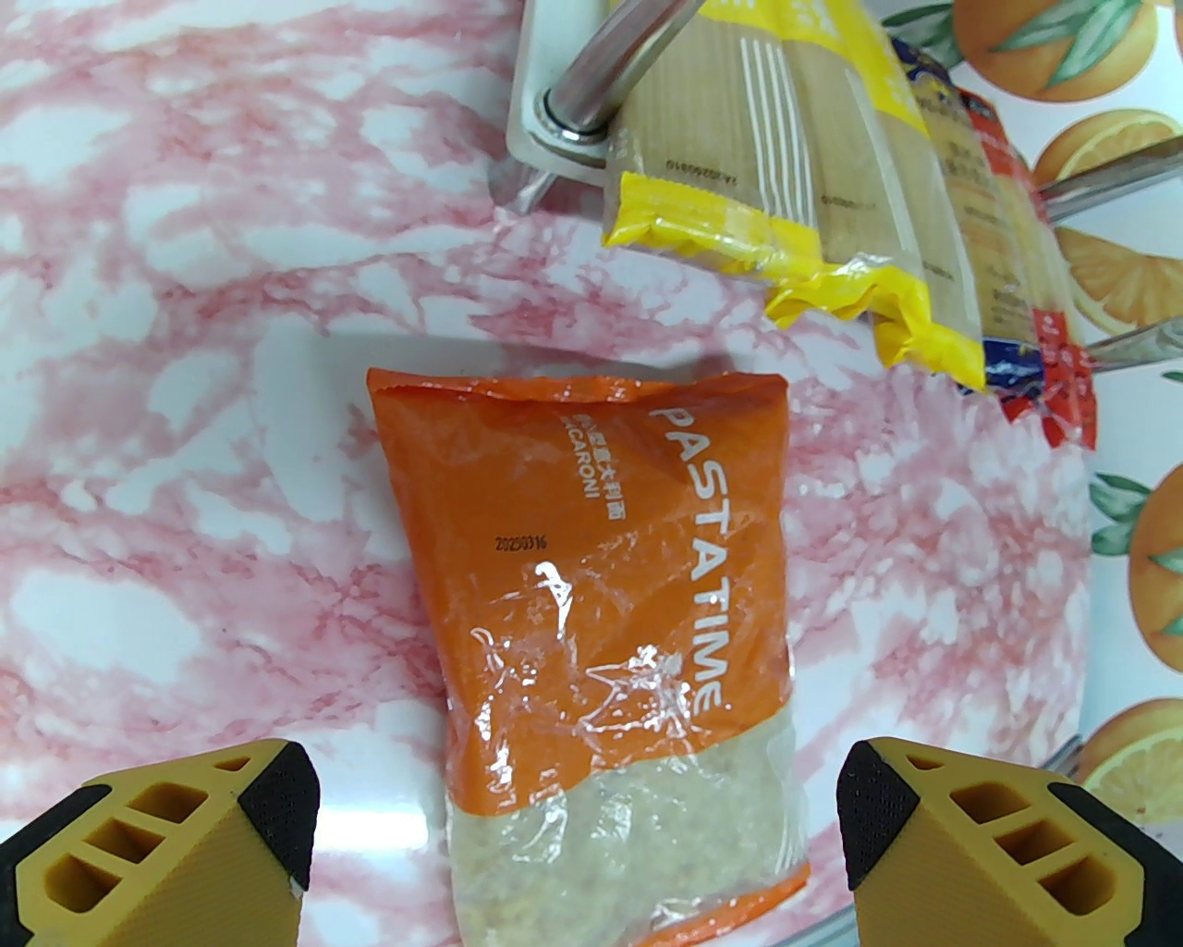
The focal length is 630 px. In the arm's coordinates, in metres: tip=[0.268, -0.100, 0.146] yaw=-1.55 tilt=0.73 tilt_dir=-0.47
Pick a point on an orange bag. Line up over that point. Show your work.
Orange bag: pixel (593, 527)
Where the gripper would land: (392, 654)
Offset right in the picture ≈ 0.056 m
Offset up in the picture ≈ 0.047 m
Picture right, in the arm's axes = (cos(yaw), sin(yaw)) = (cos(-1.55), sin(-1.55)) = (0.021, -1.000)
Picture up, in the arm's axes = (-sin(yaw), cos(yaw)) = (1.000, 0.021)
Move = offset right × picture right + offset up × picture up = 0.056 × (0.021, -1.000) + 0.047 × (1.000, 0.021) = (0.048, -0.055) m
Target = tip + move = (0.268, -0.100) + (0.048, -0.055) = (0.316, -0.155) m
Length of the move = √(0.048² + (-0.055)²) = 0.073 m
Lined up before the move (within 0.02 m)? 0.073 ≥ 0.02, so no
